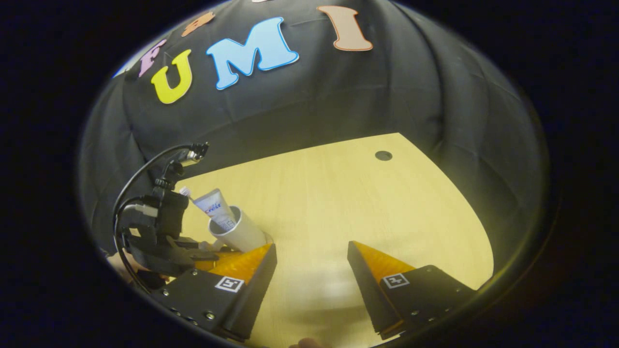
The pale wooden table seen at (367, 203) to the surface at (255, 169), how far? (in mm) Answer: 412 millimeters
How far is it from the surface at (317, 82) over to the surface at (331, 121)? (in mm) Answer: 175 millimeters
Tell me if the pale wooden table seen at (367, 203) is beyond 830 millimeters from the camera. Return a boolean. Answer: False
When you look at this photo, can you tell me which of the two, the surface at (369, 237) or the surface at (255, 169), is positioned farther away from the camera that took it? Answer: The surface at (255, 169)
